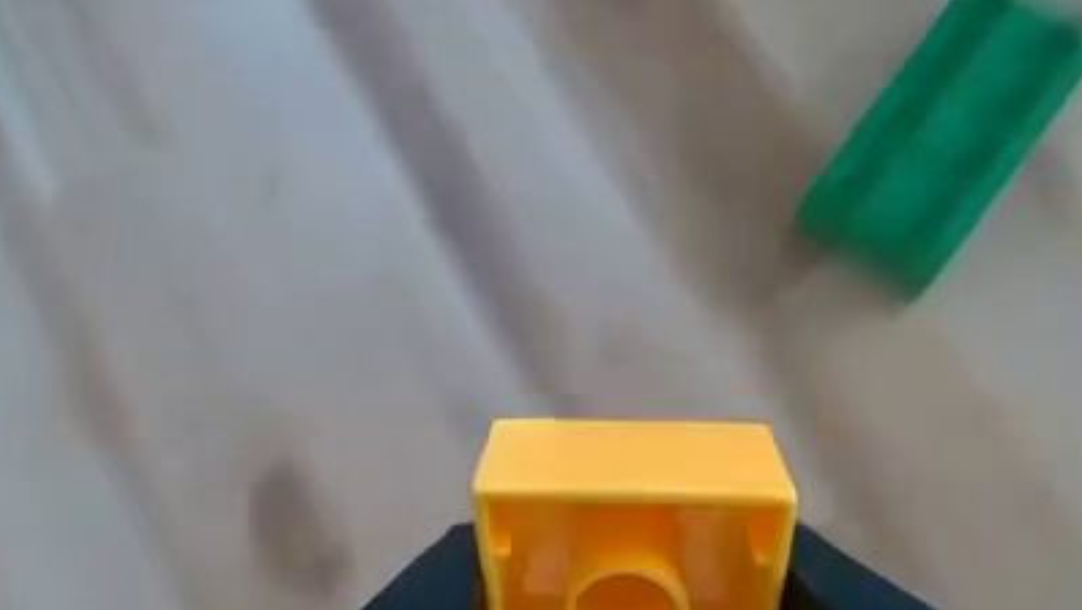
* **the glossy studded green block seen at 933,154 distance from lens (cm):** 18
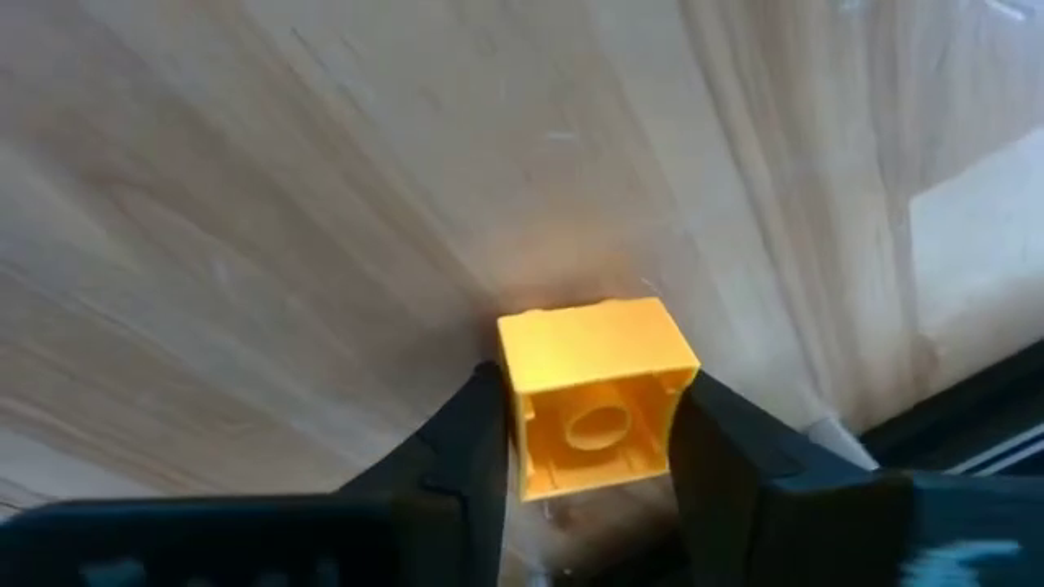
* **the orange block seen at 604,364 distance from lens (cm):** 9
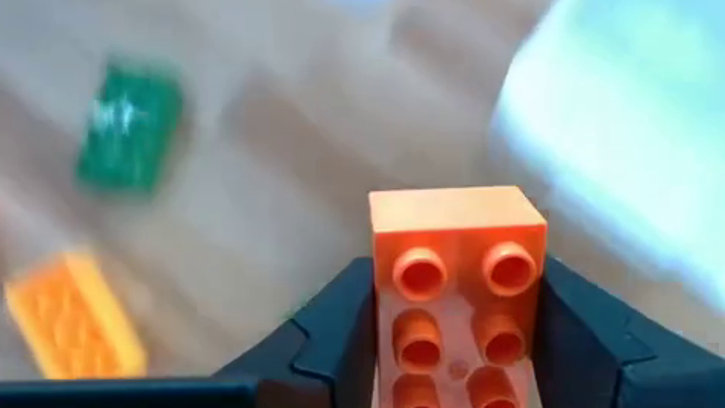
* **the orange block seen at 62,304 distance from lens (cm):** 22
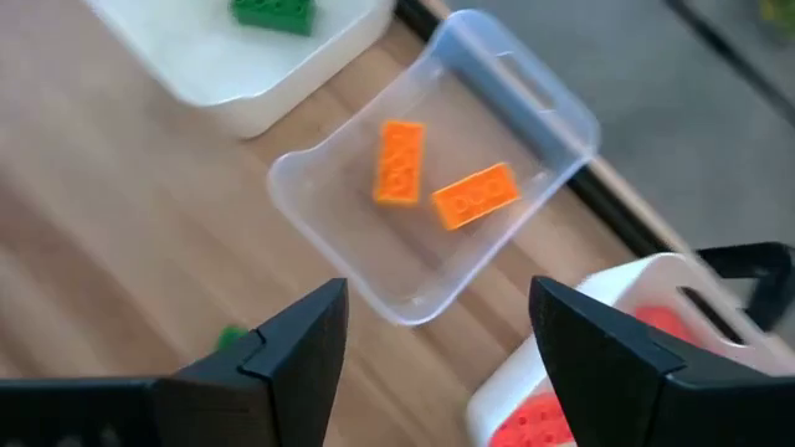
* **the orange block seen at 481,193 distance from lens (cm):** 32
